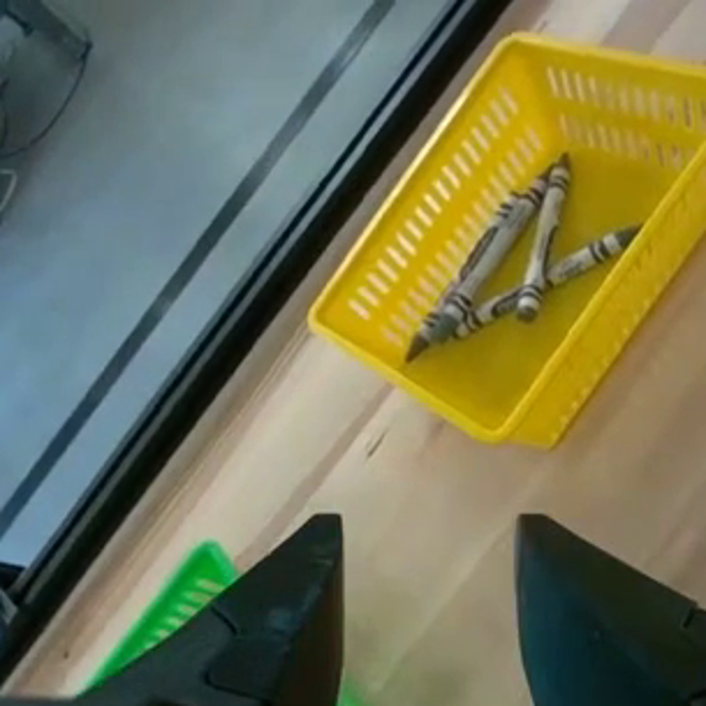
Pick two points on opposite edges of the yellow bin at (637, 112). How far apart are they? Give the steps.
Real size ≈ 11.4 cm
Edges: (433, 137), (659, 294)
Size in pixels = sqrt((659 - 433)^2 + (294 - 137)^2) = 275 px
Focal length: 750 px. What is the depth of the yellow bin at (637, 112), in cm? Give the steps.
Distance from the camera = focal length * real size / size in pixels = 750 * 11.4 / 275 = 31.1 cm
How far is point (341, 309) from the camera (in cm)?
32.3
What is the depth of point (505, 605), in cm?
28.9
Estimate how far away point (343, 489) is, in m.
0.350
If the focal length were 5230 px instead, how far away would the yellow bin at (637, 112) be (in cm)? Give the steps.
Distance from the camera = focal length * real size / size in pixels = 5230 * 11.4 / 275 = 216.8 cm
